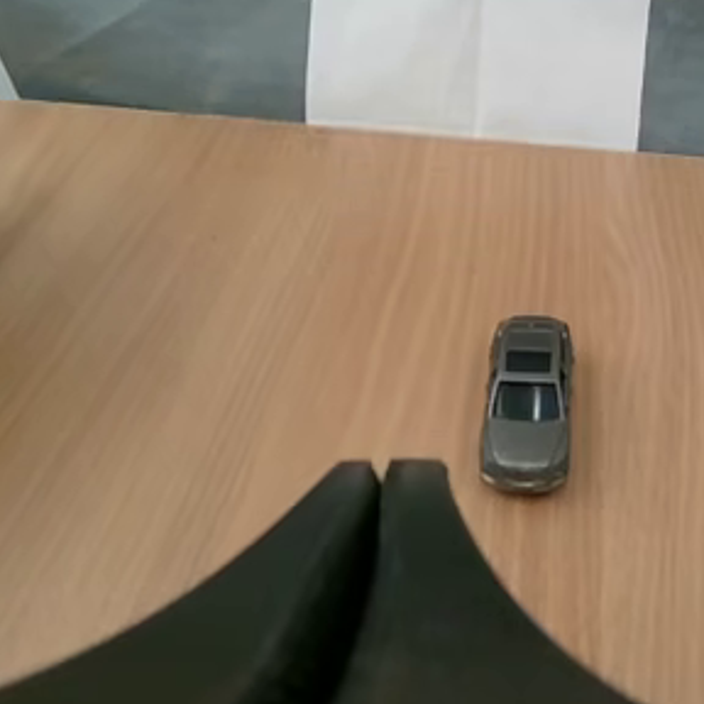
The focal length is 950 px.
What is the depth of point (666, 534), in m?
0.27
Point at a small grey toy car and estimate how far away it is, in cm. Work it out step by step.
Pixel: (524, 458)
Edge pixels: (486, 402), (571, 406)
Apparent size = sqrt((571 - 486)^2 + (406 - 402)^2) = 85 px
True size ≈ 2.5 cm
Distance = focal length * true size / apparent size = 950 * 2.5 / 85 = 27.9 cm
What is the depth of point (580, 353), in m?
0.33
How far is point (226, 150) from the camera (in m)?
0.43
